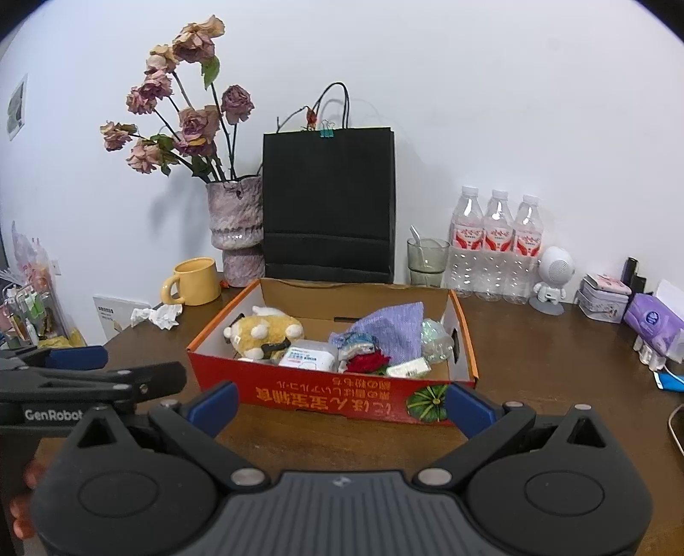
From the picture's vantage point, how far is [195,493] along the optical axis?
4.7 cm

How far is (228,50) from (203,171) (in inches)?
13.32

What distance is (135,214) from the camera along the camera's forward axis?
82.5 cm

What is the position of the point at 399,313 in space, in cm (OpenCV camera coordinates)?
(7.4, 0.8, 41.6)

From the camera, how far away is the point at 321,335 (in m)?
0.508

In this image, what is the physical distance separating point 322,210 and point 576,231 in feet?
1.786

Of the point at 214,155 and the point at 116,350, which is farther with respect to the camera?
the point at 214,155

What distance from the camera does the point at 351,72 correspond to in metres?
0.523

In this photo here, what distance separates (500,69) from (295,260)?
58.5 centimetres

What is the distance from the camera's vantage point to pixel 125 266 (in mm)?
932

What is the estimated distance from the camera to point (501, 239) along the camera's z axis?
0.550 metres

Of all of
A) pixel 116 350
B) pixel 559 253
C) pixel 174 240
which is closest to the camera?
pixel 116 350

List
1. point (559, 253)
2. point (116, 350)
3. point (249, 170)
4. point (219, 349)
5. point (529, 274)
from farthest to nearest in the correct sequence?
point (249, 170) > point (529, 274) > point (559, 253) > point (116, 350) > point (219, 349)

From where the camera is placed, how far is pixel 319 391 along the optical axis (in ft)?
1.086

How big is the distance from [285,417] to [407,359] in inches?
6.45

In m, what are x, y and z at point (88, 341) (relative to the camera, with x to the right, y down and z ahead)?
(-1.314, 0.171, 1.252)

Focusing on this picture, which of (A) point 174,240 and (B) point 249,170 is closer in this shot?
(B) point 249,170

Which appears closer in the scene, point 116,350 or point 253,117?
point 116,350

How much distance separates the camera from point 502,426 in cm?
7.3

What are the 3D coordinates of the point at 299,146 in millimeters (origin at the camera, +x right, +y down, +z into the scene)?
(-81, -300, 532)

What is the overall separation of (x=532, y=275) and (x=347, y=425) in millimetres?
497

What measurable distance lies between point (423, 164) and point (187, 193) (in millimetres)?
608

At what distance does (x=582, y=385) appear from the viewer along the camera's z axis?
362 mm
